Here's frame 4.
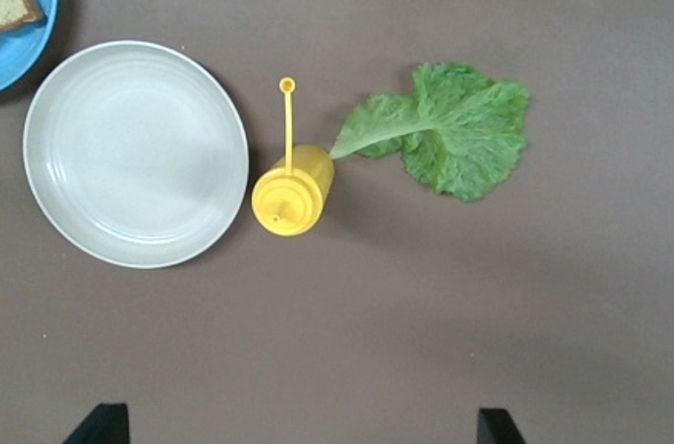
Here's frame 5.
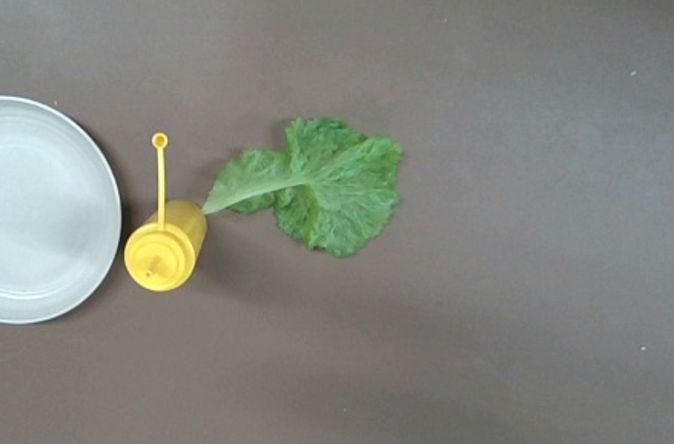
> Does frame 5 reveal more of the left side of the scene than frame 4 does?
no
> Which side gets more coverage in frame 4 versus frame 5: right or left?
left
